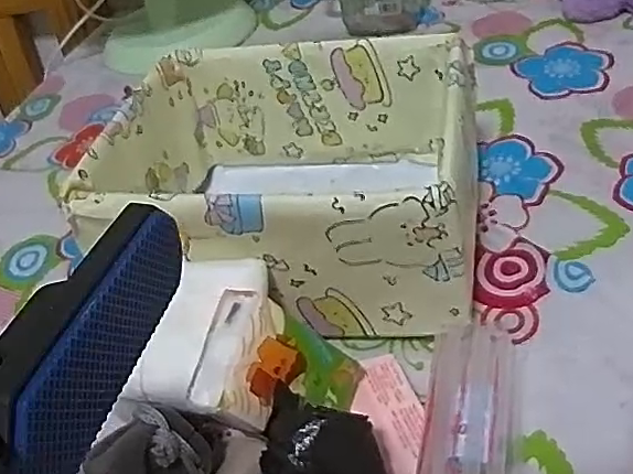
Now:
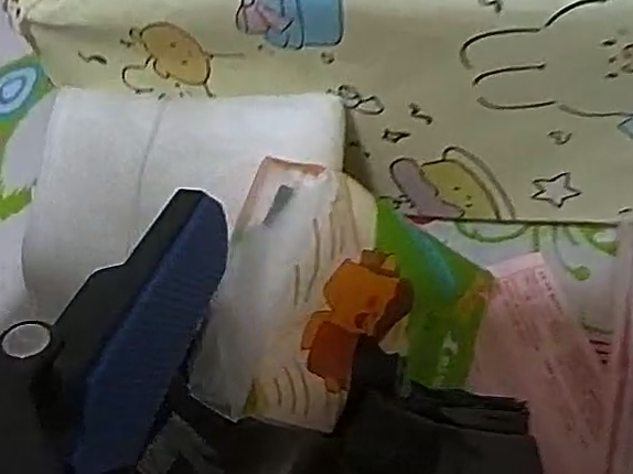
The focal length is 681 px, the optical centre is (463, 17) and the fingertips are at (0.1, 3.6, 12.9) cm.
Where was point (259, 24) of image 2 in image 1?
[218, 220]
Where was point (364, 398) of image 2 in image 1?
[280, 411]
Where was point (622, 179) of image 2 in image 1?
[434, 305]
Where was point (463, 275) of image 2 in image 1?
[337, 357]
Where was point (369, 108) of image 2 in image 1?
[281, 267]
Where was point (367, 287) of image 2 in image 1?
[280, 353]
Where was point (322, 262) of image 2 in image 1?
[255, 338]
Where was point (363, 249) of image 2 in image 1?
[277, 332]
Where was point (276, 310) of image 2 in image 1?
[232, 362]
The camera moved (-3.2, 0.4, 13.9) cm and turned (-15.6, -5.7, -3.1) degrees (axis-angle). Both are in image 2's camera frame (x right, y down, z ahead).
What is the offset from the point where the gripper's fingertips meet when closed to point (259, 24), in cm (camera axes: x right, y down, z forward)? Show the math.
In image 1: (218, 220)
Lens distortion: too large to triangulate
Depth ≈ 15.9 cm
Right of the camera = (x - centre x) * depth / focal length = (259 - 463) * 15.9 / 681 = -4.8 cm
Down from the camera = (y - centre y) * depth / focal length = (24 - 17) * 15.9 / 681 = 0.2 cm
Offset = (right, down, depth) - fingertips = (-4.8, 0.2, 15.9) - (0.1, 3.6, 12.9) = (-4.9, -3.4, 3.0) cm
Between the fingers? no
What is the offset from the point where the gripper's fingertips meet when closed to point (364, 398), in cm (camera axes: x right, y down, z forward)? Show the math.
In image 1: (280, 411)
Lens distortion: too large to triangulate
Depth ≈ 12.0 cm
Right of the camera ≈ -2.0 cm
Down from the camera ≈ 7.6 cm
Offset = (right, down, depth) - fingertips = (-2.0, 7.6, 12.0) - (0.1, 3.6, 12.9) = (-2.1, 4.0, -0.9) cm
Between the fingers? no
